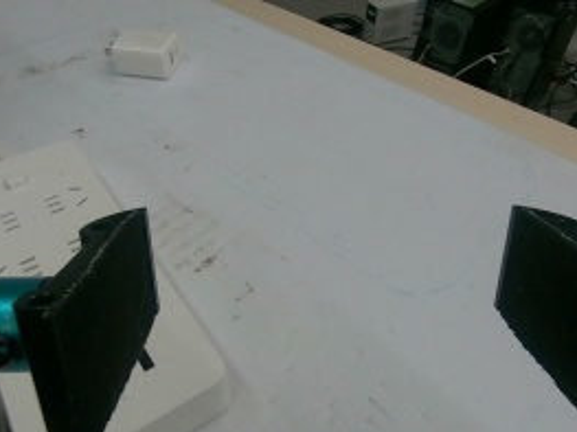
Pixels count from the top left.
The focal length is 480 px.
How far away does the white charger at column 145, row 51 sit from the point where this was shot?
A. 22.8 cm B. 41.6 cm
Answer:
B.
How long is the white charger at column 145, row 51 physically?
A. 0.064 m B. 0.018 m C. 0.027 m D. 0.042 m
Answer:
A.
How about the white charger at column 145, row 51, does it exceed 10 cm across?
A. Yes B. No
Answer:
B.
